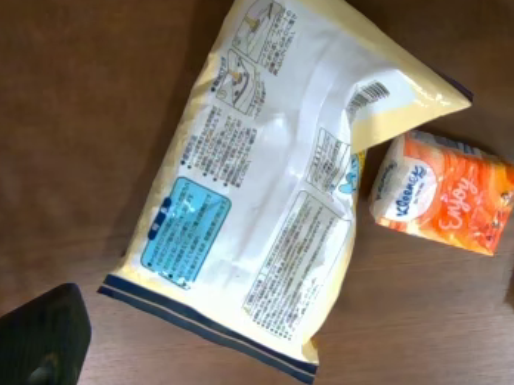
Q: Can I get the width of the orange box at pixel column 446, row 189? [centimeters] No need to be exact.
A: Approx. 8 cm
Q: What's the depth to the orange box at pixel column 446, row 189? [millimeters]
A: Approx. 264 mm
